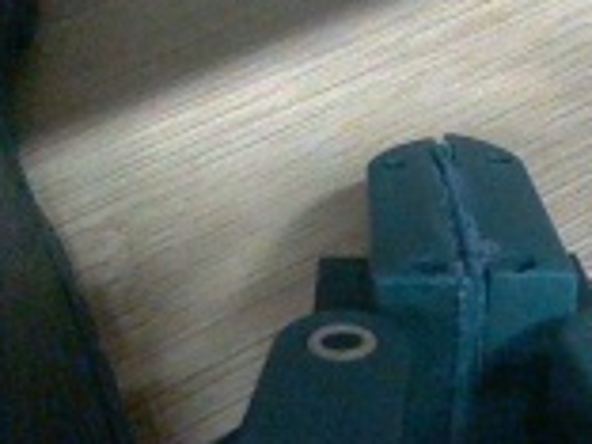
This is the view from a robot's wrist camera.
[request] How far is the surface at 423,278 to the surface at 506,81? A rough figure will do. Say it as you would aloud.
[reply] Six centimetres.
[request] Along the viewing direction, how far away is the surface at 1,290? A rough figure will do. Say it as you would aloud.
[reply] Nine centimetres.
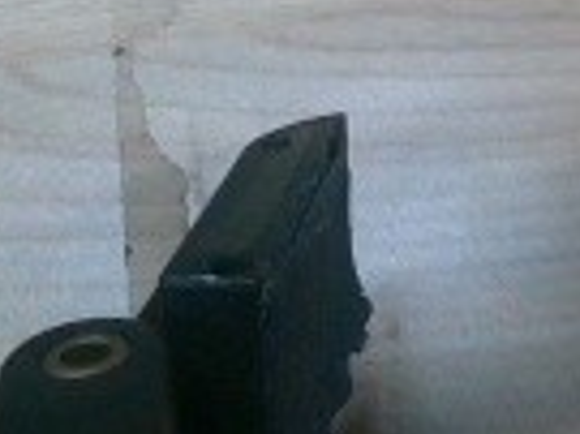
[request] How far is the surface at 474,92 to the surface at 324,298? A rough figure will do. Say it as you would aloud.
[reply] Five centimetres.
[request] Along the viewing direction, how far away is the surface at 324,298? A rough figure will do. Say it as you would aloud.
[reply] Nine centimetres.
